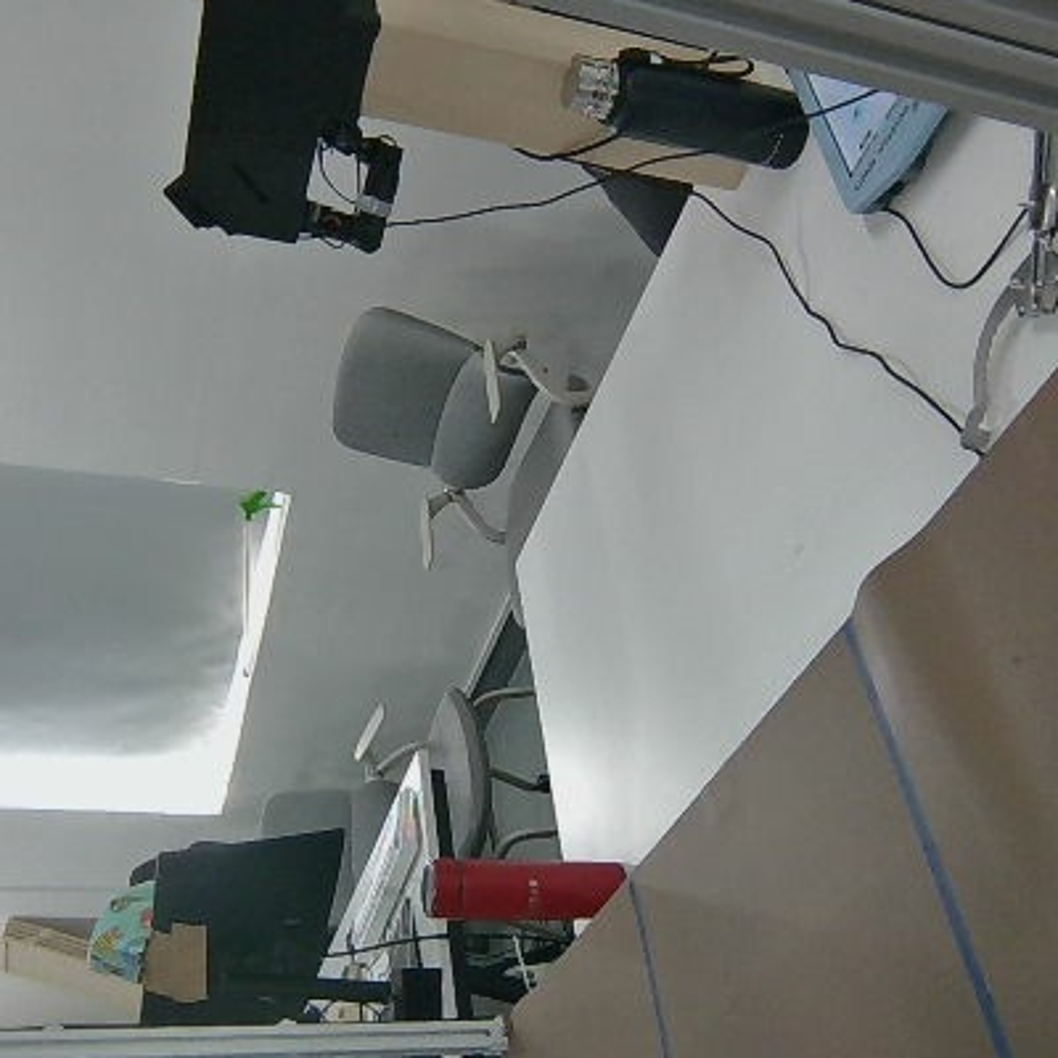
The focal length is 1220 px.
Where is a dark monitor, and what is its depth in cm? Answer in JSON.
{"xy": [257, 43], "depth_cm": 106.2}
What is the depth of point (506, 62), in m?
1.12
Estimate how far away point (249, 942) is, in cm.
217.4
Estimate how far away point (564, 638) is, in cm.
163.0
